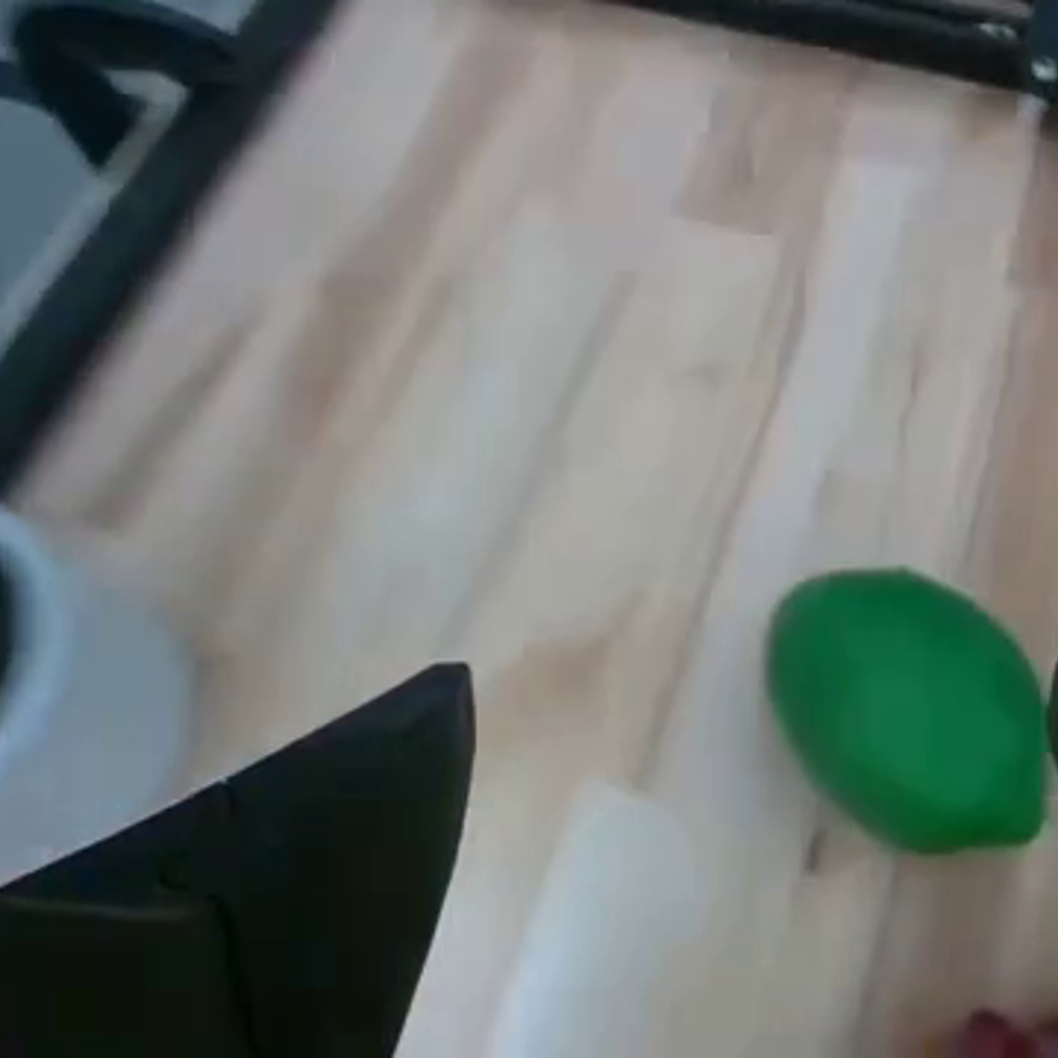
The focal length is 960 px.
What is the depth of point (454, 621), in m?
0.312
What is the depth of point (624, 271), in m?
0.367
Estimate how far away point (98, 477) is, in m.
0.335
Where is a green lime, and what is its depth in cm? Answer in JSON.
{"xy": [906, 706], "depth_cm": 23.9}
